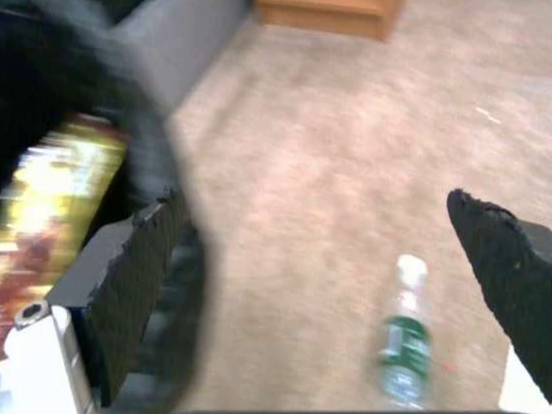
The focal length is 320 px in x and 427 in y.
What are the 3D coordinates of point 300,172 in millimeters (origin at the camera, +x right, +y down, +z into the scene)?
(50, -52, 644)

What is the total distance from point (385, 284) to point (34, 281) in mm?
426

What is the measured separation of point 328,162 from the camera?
64.5cm

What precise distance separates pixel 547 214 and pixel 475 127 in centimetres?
18.2

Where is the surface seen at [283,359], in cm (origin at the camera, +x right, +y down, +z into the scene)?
(1.2, 16.2, 45.8)

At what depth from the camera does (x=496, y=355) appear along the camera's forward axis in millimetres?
408

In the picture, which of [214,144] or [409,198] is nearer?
[409,198]

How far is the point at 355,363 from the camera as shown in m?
0.437

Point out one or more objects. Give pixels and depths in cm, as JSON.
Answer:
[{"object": "green label", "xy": [404, 341], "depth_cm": 37.9}]

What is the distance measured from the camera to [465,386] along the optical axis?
39.7 cm

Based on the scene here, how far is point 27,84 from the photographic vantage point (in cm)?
24.6

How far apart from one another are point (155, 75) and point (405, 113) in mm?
566

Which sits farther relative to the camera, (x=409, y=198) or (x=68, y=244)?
(x=409, y=198)

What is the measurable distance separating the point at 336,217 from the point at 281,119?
0.256 metres

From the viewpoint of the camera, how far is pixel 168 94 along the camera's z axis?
795mm

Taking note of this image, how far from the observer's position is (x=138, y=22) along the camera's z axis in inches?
27.61

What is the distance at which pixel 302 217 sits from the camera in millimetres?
586

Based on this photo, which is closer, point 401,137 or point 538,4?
point 401,137
